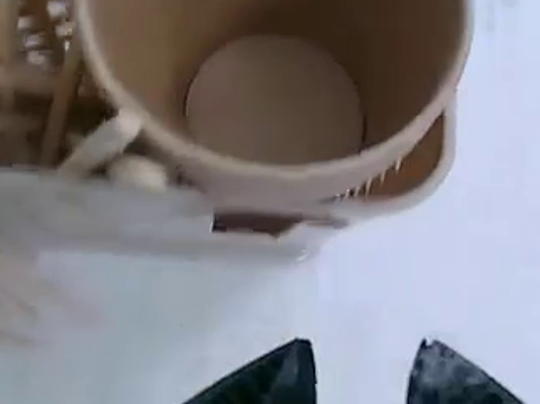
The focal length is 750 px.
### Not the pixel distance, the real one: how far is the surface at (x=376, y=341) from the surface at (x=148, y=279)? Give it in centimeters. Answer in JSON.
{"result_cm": 9.9}

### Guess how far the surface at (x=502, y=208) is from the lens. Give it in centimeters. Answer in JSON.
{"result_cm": 33.6}

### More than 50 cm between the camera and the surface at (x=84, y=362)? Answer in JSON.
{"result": false}

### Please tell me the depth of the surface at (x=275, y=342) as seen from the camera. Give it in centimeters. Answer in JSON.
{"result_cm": 31.5}

